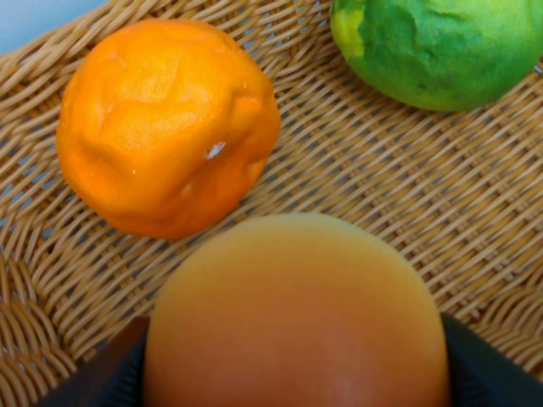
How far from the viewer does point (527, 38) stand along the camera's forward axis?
177 millimetres

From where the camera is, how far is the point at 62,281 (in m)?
0.20

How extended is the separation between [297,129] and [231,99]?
6.2cm

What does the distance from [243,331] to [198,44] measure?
107 mm

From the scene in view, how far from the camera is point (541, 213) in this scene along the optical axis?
203mm

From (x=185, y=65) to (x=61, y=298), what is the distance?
0.10 m

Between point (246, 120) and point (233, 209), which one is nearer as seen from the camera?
point (246, 120)

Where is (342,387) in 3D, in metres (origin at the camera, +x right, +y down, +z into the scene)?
(0.011, 0.029, 0.080)

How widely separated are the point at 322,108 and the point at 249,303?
14.9 cm

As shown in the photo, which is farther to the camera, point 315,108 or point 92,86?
point 315,108

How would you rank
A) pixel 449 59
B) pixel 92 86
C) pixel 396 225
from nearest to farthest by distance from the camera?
pixel 92 86
pixel 449 59
pixel 396 225

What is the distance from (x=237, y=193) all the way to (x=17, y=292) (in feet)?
0.29

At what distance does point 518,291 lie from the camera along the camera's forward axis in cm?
18.6

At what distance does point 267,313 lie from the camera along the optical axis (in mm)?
86

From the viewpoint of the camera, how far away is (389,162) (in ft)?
0.69

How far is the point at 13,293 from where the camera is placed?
18.9 centimetres

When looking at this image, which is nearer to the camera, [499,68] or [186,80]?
[186,80]

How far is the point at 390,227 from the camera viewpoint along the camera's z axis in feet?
0.66

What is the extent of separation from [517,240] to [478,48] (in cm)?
7.4

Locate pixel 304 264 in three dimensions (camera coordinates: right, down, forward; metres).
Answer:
(0.006, 0.011, 0.092)

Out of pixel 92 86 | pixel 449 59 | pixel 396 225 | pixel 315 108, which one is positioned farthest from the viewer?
pixel 315 108

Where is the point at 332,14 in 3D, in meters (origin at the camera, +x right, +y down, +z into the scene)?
(0.023, -0.071, 0.197)

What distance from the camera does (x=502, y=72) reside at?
7.16 inches
